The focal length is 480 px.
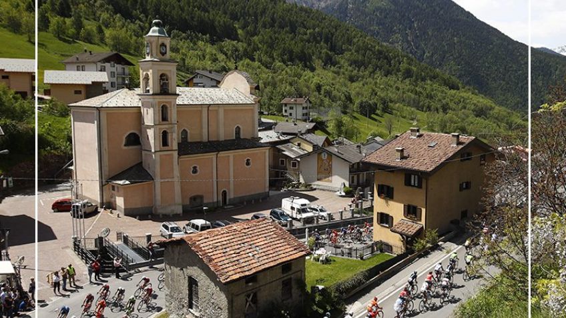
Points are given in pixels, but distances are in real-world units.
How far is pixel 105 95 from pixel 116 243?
669 inches

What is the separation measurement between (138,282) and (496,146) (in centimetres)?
2465

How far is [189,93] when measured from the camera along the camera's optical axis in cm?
4684

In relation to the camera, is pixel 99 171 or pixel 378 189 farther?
pixel 99 171

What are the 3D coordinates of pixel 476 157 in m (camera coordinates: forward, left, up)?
(33.56, -13.42, 0.09)

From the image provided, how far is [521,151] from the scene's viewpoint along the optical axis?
2505 centimetres

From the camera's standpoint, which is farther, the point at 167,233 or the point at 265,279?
the point at 167,233

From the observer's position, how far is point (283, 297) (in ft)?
69.3

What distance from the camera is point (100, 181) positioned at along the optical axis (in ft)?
137

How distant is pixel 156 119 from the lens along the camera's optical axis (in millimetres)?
40750

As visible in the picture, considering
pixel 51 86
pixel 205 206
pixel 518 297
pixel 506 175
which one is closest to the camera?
pixel 518 297

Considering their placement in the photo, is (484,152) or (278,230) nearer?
(278,230)

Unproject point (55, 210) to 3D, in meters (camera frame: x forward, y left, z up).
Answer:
(40.44, 19.02, -4.30)

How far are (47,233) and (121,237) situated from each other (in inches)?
228

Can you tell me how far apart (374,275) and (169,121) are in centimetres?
2358

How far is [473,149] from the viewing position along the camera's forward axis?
3319cm

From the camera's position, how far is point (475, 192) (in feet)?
112

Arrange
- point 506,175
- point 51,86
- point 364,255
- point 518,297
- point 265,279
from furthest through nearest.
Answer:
point 51,86 → point 364,255 → point 506,175 → point 265,279 → point 518,297

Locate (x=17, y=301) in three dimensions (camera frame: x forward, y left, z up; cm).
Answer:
(2070, 1140, -609)

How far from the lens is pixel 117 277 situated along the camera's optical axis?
2594 cm

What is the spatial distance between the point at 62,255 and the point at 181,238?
13.0 meters

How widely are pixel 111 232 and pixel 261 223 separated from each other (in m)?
17.5

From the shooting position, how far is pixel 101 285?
81.1ft
